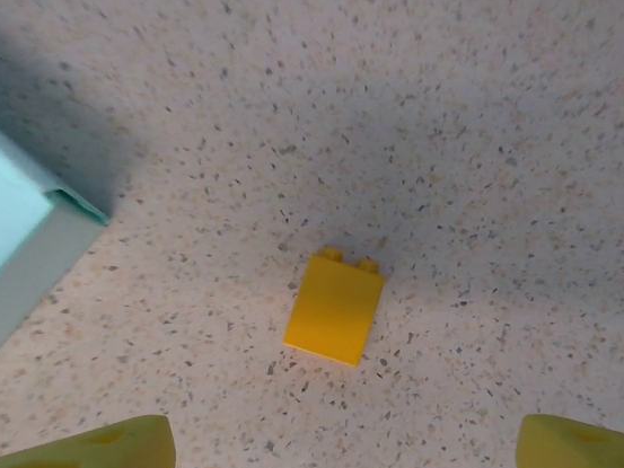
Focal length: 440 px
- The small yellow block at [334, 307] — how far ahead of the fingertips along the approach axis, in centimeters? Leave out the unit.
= 8.4
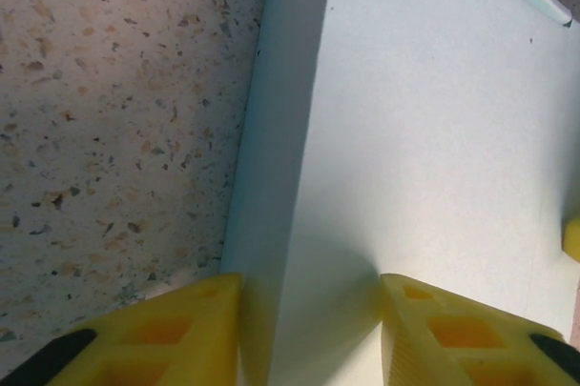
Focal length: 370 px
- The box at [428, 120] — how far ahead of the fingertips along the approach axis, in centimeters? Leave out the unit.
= 2.4
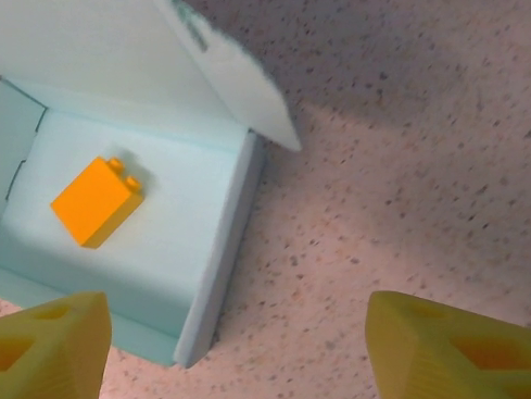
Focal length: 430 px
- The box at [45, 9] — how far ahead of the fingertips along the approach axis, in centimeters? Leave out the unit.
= 6.2
